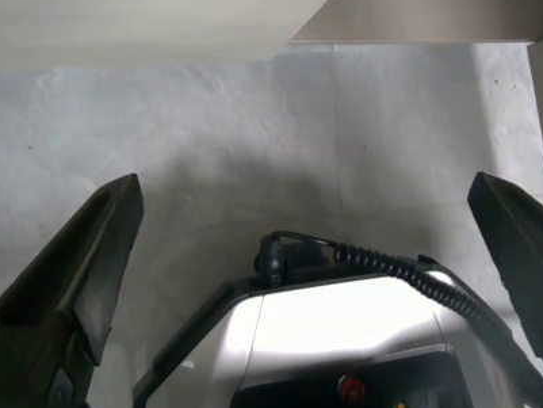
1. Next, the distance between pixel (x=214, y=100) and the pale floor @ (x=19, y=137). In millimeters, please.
264 mm
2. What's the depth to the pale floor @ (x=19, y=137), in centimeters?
58.5 cm
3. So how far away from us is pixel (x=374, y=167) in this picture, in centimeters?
70.4 cm
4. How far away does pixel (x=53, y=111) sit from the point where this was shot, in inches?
23.2 in
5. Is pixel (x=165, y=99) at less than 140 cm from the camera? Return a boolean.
true
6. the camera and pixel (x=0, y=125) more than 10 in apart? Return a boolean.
true
